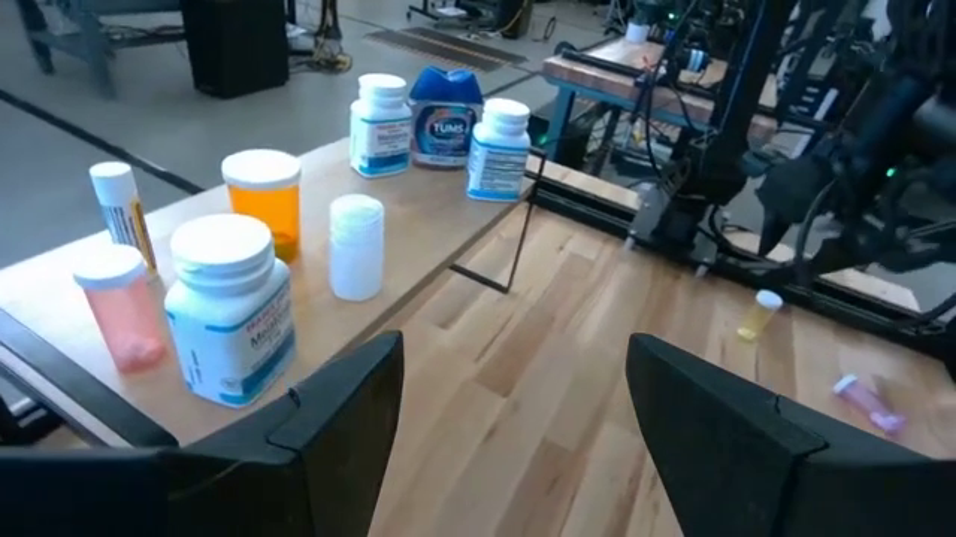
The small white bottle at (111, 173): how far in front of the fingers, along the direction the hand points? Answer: 15.8 centimeters
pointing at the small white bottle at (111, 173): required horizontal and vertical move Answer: left: 20.6 centimeters and up: 1.8 centimeters
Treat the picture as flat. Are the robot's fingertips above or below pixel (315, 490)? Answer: above
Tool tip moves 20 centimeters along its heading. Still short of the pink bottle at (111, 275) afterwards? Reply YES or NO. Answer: NO
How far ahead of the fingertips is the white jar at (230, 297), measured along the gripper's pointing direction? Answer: 9.0 centimeters
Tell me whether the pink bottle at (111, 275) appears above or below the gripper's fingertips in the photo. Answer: above
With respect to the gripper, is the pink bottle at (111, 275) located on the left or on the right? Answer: left
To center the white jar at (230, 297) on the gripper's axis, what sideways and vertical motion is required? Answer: left: 11.6 centimeters and down: 2.4 centimeters
